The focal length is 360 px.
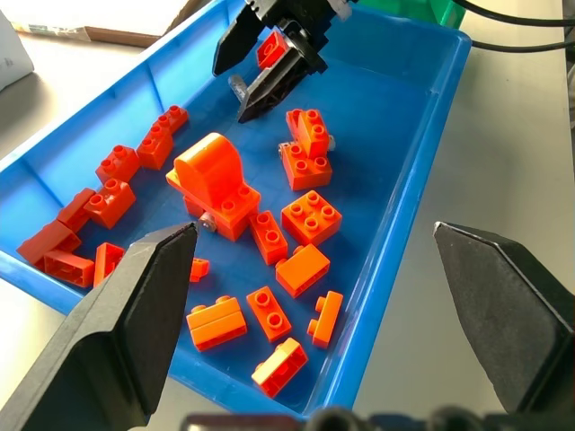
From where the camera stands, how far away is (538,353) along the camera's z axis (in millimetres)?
60

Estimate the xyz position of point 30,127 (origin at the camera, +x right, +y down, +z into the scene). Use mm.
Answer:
(-214, -75, 287)

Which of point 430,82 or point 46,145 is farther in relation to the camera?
point 430,82

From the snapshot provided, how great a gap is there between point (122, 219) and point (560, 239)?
1.006ft

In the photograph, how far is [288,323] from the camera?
193mm

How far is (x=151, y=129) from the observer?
260 mm

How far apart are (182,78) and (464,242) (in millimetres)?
276

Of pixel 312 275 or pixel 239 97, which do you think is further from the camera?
pixel 239 97

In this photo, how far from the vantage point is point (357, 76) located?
33.9cm

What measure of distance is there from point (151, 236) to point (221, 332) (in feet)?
0.380

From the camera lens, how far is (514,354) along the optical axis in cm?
6.6

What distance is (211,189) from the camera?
0.204 metres

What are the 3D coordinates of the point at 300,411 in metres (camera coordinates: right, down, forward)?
(0.006, 0.098, 0.177)

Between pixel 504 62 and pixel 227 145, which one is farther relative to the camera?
pixel 504 62

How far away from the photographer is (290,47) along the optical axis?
0.261 metres

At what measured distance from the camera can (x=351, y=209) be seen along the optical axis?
25.2 cm

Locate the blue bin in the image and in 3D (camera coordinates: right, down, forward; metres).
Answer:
(423,153), at (0.081, -0.039, 0.213)

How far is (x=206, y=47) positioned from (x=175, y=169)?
159 millimetres
